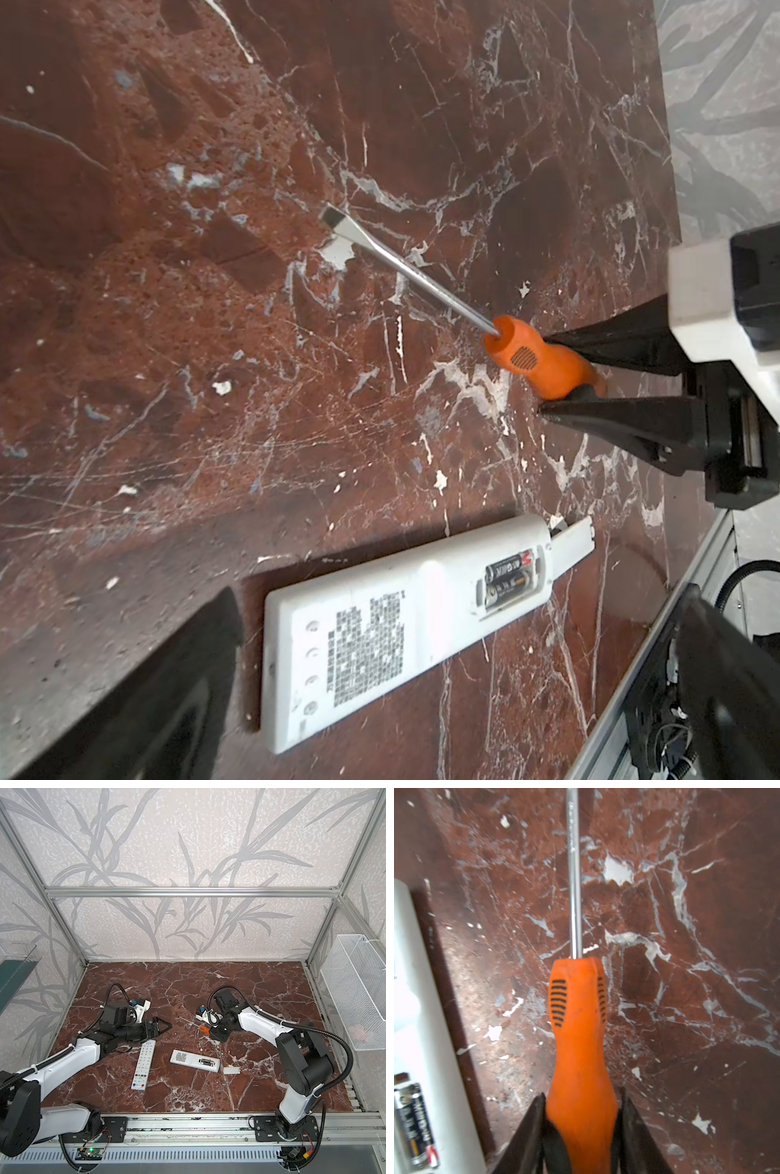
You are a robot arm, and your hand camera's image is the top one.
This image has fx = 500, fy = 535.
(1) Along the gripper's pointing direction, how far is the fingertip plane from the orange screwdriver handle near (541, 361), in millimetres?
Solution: 147 millimetres.
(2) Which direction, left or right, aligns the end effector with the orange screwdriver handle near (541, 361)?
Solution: Right.
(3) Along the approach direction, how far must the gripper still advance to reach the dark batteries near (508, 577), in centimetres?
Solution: 13 centimetres.
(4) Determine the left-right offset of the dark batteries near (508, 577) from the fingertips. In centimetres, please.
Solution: 3 centimetres to the right.
